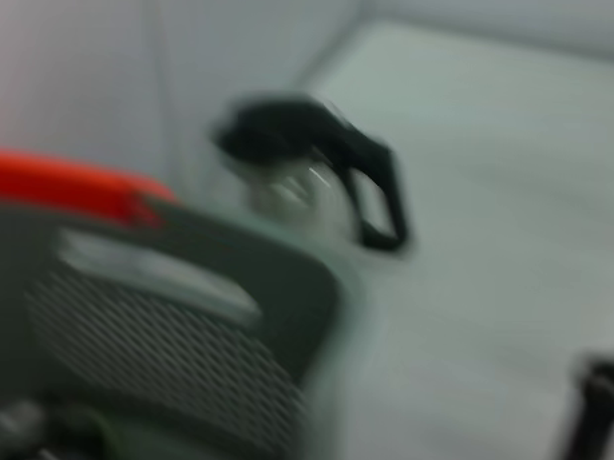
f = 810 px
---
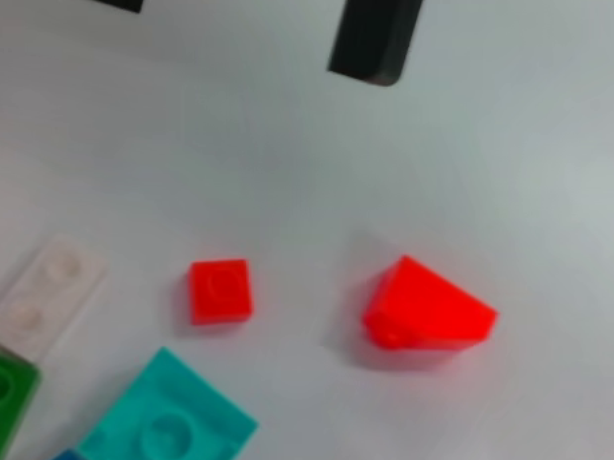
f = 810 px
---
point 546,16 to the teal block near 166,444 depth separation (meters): 0.09
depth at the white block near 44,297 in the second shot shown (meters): 0.21
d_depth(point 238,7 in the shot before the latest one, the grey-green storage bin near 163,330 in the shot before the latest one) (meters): 0.20
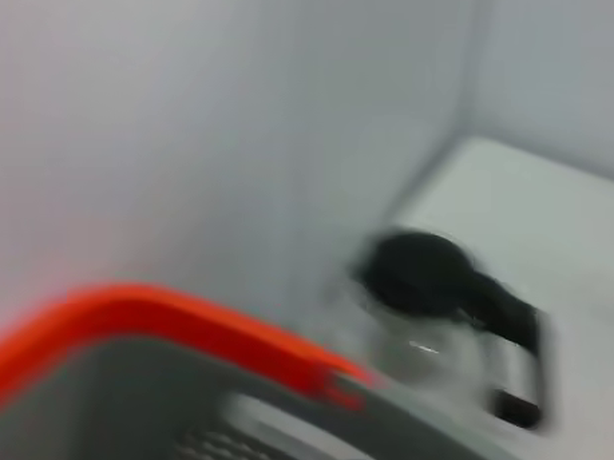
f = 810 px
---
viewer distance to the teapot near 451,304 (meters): 0.49
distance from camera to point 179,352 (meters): 0.37
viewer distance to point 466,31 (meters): 0.79
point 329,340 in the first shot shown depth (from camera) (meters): 0.34
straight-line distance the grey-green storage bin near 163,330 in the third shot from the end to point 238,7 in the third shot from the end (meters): 0.30
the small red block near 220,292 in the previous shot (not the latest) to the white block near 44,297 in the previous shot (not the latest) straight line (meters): 0.05
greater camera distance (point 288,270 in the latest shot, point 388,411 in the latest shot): point 288,270 in the latest shot
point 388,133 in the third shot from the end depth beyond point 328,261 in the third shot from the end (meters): 0.39
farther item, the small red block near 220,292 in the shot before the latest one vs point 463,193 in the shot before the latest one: point 463,193 in the shot before the latest one
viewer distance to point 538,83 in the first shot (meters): 0.77
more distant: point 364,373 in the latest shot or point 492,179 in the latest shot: point 492,179 in the latest shot
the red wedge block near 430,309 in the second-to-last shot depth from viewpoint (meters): 0.23
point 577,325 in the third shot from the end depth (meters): 0.55
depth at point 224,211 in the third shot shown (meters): 0.47
